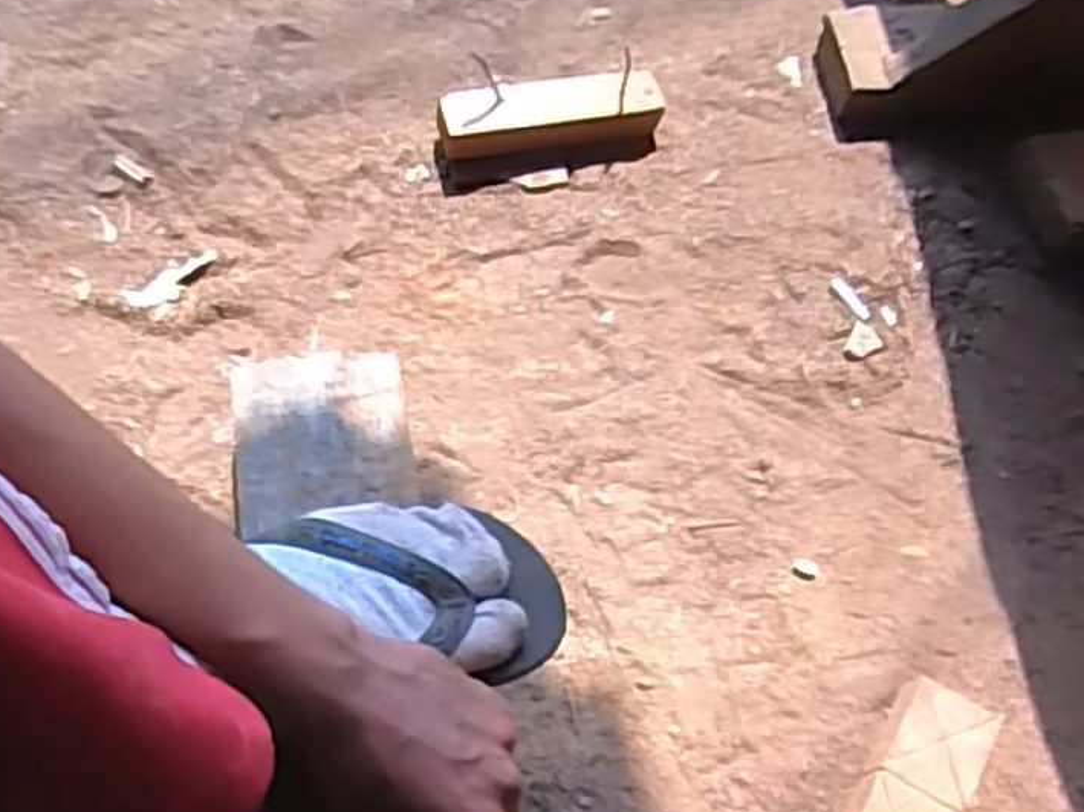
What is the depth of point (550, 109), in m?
0.767
